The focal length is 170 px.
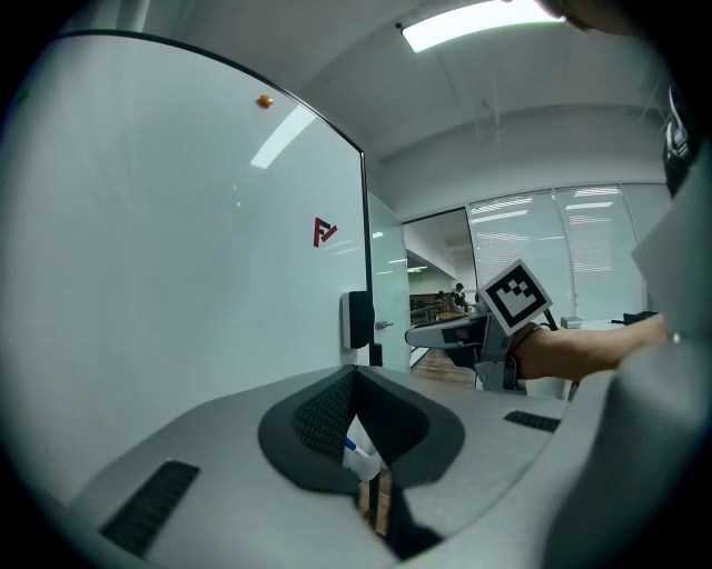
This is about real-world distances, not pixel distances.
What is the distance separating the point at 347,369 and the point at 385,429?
1.61 inches

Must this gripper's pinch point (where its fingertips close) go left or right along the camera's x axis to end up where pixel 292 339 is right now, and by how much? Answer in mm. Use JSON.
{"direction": "left", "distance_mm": 105}

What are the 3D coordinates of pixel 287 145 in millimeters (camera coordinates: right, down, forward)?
(-126, -258, 244)

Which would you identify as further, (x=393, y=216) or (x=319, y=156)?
(x=393, y=216)

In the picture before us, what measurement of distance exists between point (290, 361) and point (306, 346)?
36mm

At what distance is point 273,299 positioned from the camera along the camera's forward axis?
0.22m

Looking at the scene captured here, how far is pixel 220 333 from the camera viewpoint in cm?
16.5

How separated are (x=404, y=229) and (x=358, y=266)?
2.41 m

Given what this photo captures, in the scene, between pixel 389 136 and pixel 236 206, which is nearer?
pixel 236 206

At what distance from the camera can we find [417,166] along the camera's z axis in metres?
2.15

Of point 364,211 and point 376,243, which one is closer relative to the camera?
point 364,211

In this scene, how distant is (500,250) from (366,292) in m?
2.19

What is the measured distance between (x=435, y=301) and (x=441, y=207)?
1410mm

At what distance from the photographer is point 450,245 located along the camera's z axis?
7.246ft

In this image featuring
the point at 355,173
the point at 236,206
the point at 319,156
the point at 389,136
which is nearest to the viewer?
the point at 236,206

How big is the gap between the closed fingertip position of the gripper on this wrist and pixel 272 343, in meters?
0.17

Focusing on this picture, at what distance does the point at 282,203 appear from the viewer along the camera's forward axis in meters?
0.24

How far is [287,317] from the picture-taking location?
0.784 ft

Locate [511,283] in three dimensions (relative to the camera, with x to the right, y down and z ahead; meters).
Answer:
(0.174, -0.001, 0.149)

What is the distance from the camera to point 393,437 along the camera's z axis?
0.07 meters

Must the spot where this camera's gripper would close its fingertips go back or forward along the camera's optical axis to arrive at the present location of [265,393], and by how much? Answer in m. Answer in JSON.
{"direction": "back", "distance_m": 0.043}

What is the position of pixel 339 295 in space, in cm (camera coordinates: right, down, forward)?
(-3.2, 2.1, 33.1)

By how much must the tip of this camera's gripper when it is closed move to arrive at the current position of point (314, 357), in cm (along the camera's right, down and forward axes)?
(-7.9, 7.1, 15.9)

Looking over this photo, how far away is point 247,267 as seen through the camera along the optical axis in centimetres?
19.8

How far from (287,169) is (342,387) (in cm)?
32.4

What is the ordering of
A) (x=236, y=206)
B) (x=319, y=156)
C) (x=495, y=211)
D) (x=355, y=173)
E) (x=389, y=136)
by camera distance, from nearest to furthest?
(x=236, y=206) < (x=319, y=156) < (x=355, y=173) < (x=495, y=211) < (x=389, y=136)

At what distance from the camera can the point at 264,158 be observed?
212 mm
